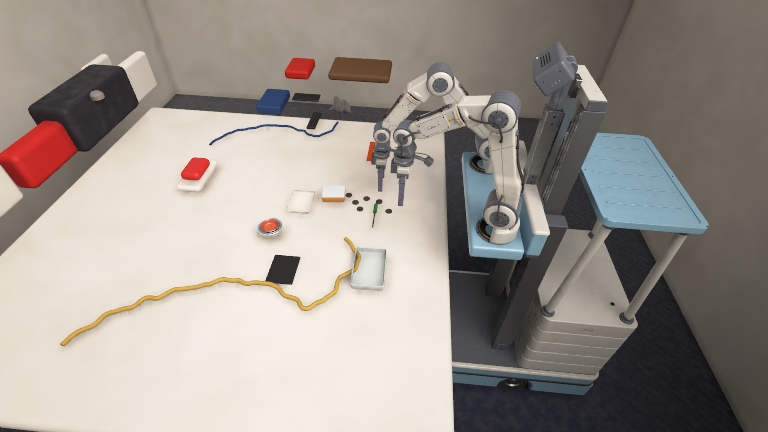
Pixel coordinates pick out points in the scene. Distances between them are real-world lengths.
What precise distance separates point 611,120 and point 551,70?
8.778 ft

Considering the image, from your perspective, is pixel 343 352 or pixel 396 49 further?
pixel 396 49

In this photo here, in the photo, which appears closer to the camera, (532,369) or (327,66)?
(532,369)

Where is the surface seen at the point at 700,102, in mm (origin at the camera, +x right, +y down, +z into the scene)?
(1811, -649, 2309)

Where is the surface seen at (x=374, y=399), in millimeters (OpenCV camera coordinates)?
(-27, 531, 1168)

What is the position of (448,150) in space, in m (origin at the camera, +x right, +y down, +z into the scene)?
(0.549, -0.558, 3.438)

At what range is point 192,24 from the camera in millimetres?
3541

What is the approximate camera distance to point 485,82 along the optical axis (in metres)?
3.664

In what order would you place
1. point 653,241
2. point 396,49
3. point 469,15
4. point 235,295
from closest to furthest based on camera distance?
1. point 235,295
2. point 653,241
3. point 469,15
4. point 396,49

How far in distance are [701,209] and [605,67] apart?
1.764 meters

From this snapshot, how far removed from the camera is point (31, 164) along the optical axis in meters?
1.735

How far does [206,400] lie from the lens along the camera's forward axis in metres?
1.154

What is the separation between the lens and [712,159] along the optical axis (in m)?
2.183

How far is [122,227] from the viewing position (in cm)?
163.5

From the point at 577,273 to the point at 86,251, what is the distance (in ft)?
5.923

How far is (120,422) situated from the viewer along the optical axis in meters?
1.106

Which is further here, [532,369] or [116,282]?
[532,369]

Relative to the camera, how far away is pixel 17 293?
139.6 cm

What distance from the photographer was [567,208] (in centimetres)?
294.2

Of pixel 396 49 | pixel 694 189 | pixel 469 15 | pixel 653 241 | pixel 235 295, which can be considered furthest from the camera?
pixel 396 49

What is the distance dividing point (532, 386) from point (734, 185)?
143.1cm

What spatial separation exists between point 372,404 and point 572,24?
3.353 metres

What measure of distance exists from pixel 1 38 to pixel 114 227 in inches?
65.19
